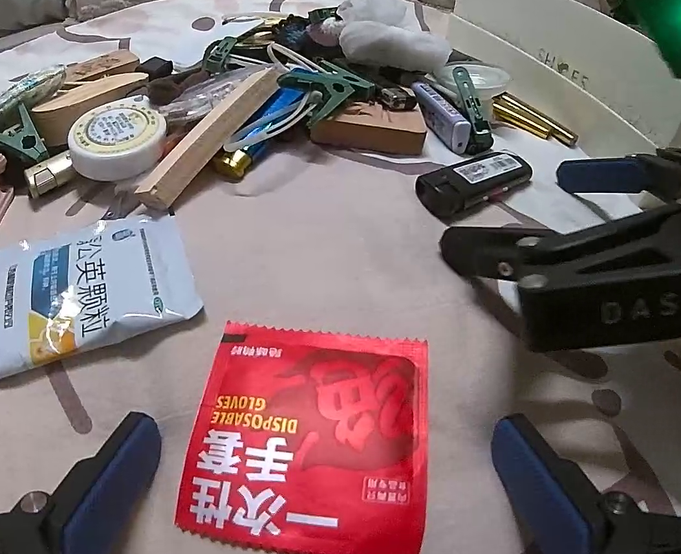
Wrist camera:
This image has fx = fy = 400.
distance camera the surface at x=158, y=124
I'd estimate 17.3 cm.
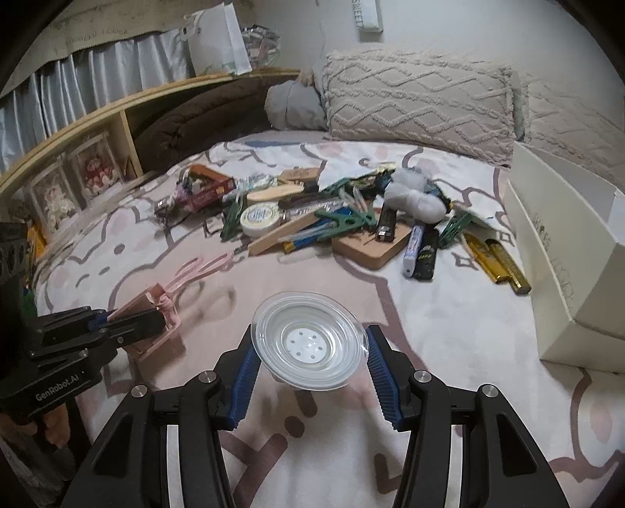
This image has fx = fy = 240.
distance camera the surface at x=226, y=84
I'd estimate 69.2 cm.
